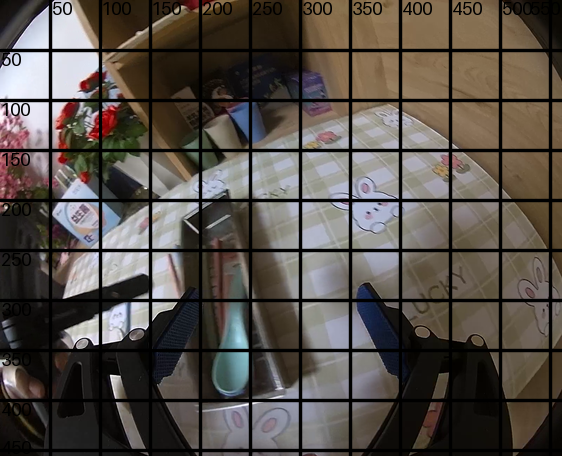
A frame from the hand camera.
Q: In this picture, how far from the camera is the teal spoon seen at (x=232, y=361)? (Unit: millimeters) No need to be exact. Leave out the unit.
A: 182
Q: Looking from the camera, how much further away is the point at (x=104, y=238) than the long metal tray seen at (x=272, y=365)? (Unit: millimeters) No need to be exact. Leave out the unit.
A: 393
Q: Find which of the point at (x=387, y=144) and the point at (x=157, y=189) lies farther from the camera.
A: point at (x=157, y=189)
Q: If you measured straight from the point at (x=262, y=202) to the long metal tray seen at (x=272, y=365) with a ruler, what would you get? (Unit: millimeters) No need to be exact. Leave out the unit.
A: 247
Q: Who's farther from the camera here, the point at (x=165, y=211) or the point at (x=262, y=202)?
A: point at (x=165, y=211)
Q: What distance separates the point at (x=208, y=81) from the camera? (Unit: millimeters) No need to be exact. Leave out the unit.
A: 491
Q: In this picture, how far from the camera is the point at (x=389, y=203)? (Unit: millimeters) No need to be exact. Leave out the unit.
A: 257
